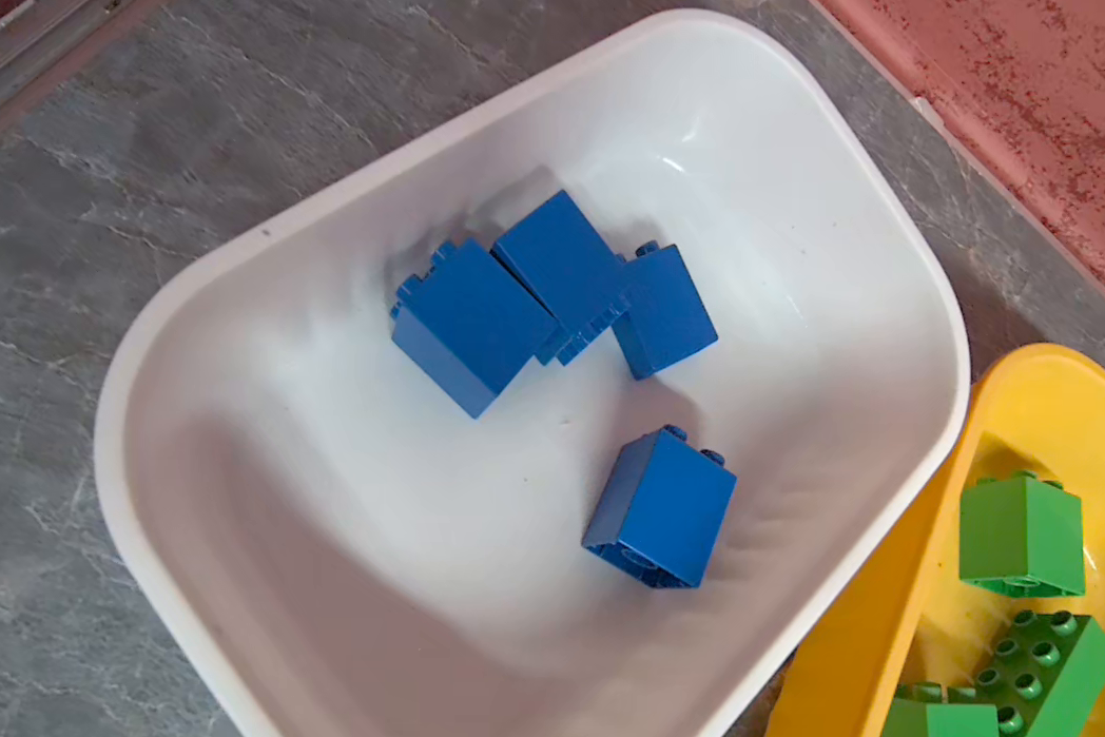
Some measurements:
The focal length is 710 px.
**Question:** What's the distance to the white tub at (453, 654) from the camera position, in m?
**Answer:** 0.226

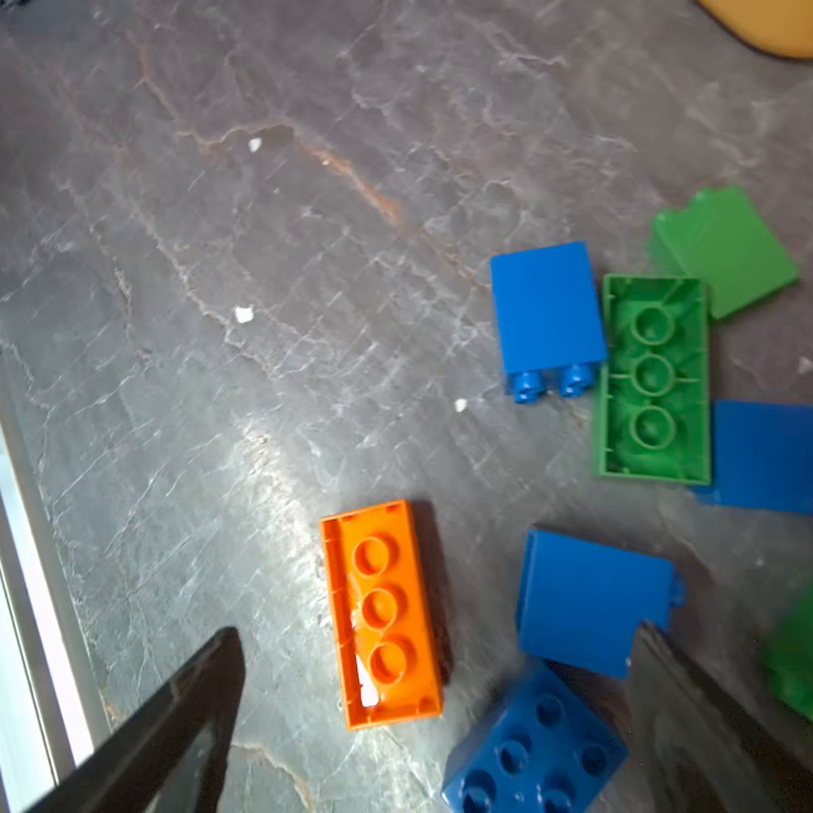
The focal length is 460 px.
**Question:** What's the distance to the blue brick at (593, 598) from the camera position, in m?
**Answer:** 0.128

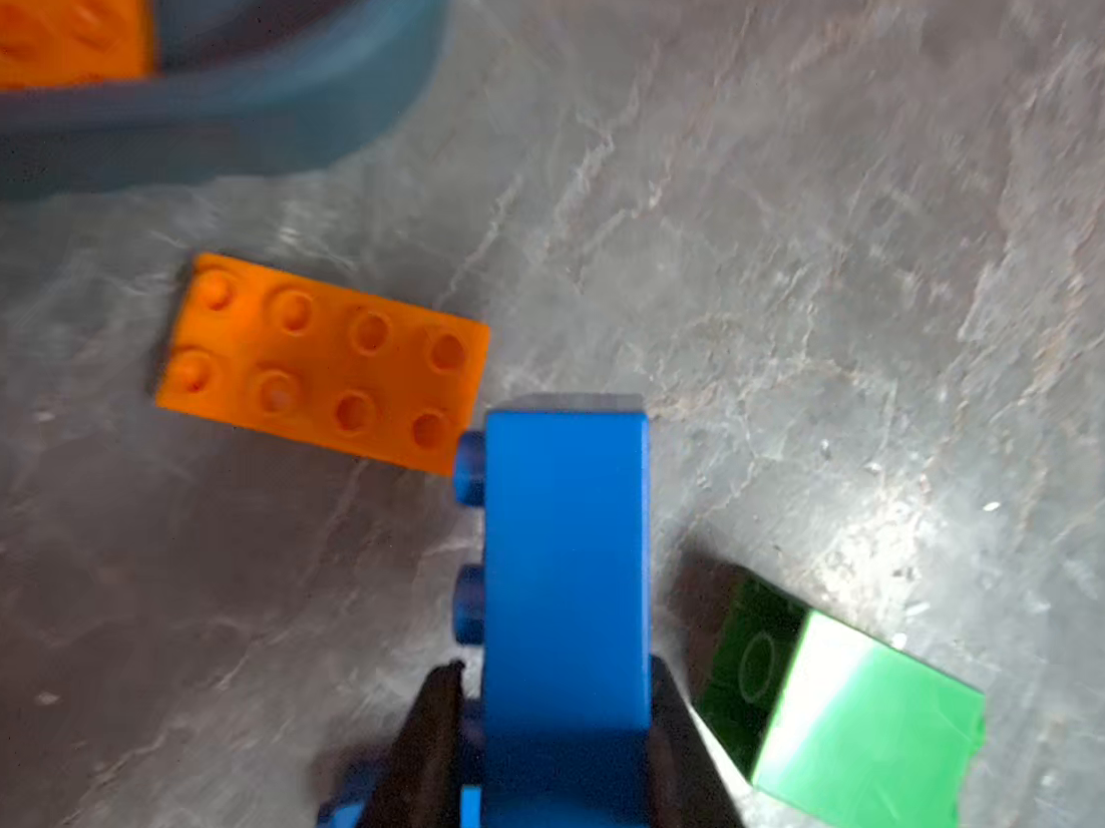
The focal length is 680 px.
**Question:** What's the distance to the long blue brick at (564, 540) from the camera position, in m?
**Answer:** 0.079

